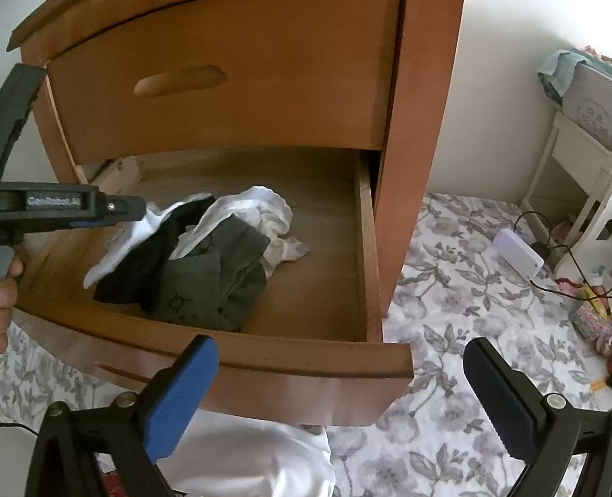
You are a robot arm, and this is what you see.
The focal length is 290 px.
From the camera's viewpoint, the closer of the spot at (265,98) and the spot at (112,141) is the spot at (265,98).
Relative to the camera, the spot at (243,291) sits at a depth of 243 millimeters.
As far as I can tell, the spot at (427,106) is 207 millimeters from the camera.
The distance between the lens and the spot at (222,155) is 391 millimeters.
Of the spot at (443,279) and the spot at (373,486), the one farther from the camera is the spot at (443,279).
